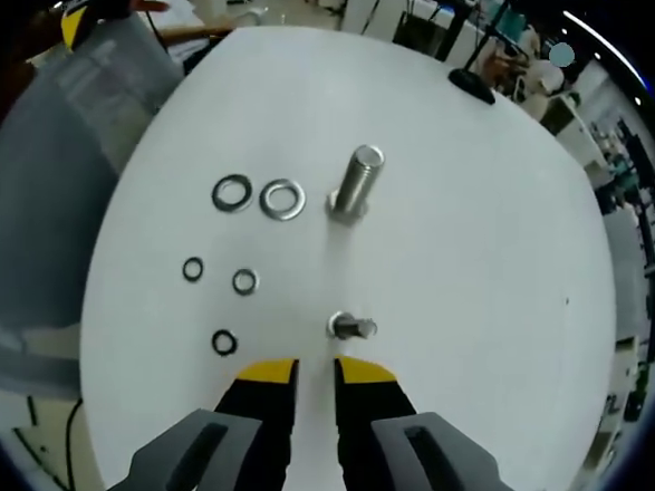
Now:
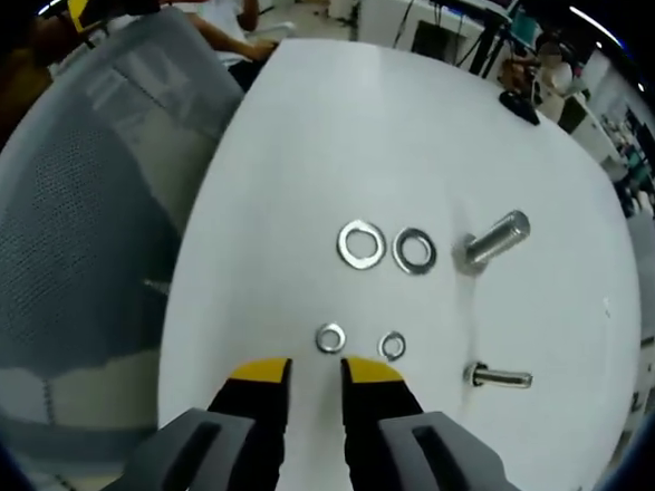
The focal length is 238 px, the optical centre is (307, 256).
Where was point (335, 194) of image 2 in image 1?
[228, 156]
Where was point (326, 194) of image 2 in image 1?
[221, 156]
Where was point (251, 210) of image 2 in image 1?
[163, 172]
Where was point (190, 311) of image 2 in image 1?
[109, 251]
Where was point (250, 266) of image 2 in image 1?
[152, 214]
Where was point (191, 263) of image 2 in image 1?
[116, 215]
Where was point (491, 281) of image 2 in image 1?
[382, 238]
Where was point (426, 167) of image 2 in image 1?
[327, 131]
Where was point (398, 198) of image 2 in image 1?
[286, 157]
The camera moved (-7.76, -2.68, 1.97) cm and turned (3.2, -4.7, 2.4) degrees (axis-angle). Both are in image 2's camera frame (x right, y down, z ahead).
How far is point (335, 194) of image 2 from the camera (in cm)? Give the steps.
Match in image 1: (228, 156)
Lens distortion: too large to triangulate
Depth: about 17.5 cm
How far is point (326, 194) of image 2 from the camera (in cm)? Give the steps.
Match in image 1: (221, 156)
Lens distortion: too large to triangulate
Depth: about 17.6 cm
